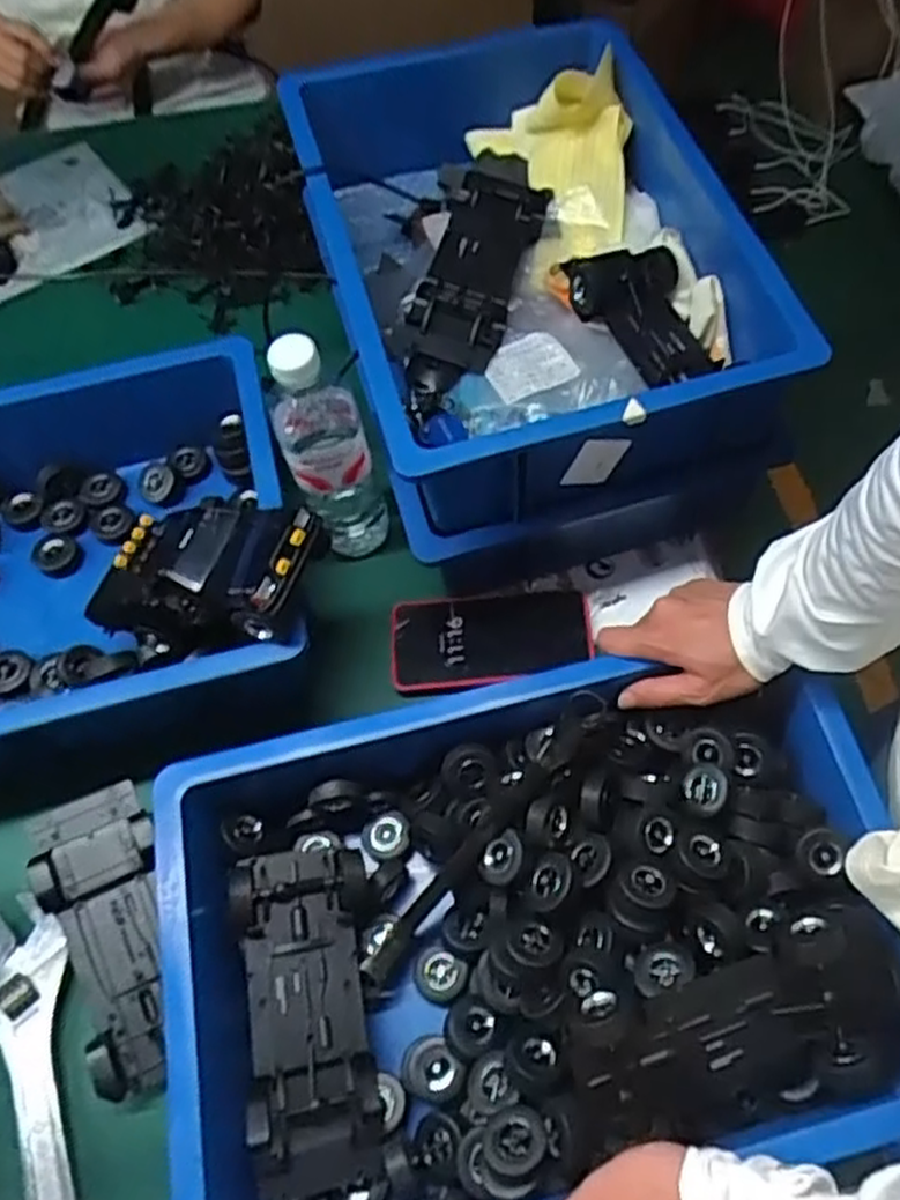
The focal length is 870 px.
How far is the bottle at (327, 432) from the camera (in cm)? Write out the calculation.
Endpoints: (286, 333), (362, 559)
Actual span ≈ 18.5 cm
Apparent span = sqrt((362 - 286)^2 + (559 - 333)^2) = 238 px
Depth = focal length * actual span / apparent span = 870 * 18.5 / 238 = 67.6 cm
